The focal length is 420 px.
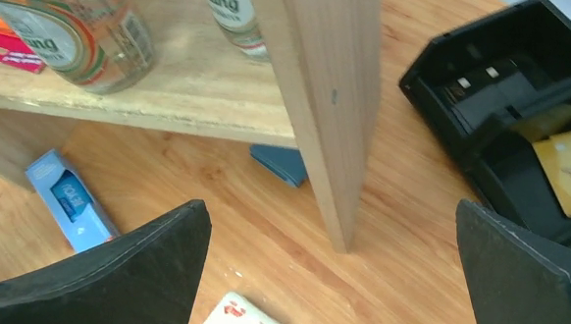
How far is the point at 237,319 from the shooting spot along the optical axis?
1.259ft

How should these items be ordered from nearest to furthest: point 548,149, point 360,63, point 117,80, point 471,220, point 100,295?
1. point 100,295
2. point 471,220
3. point 117,80
4. point 360,63
5. point 548,149

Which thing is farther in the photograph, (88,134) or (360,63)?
(88,134)

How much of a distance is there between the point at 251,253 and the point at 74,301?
1.214ft

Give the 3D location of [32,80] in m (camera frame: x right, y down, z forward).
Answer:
(-0.173, -0.057, 0.310)

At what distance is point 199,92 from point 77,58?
2.71 inches

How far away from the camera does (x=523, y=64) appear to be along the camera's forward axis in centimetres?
48.1

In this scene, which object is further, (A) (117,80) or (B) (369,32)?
(B) (369,32)

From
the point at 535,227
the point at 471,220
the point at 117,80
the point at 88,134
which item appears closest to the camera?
the point at 471,220

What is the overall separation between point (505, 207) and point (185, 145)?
1.201ft

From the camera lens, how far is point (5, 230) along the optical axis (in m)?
0.519

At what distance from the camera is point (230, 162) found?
0.504 metres

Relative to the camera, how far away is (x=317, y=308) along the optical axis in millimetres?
401

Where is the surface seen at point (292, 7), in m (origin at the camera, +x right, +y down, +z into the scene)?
(0.003, -0.060, 0.164)

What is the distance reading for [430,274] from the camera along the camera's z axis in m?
0.392

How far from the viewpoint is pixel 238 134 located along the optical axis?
0.847ft

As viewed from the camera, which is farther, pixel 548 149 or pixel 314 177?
pixel 548 149

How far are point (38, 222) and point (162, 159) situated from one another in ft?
0.504

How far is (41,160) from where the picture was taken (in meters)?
0.521

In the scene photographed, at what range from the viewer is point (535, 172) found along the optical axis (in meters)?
0.417

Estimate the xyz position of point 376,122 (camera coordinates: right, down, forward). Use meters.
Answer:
(0.108, -0.047, 0.489)

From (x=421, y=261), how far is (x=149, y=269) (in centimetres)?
34.4

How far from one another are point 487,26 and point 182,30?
1.071ft
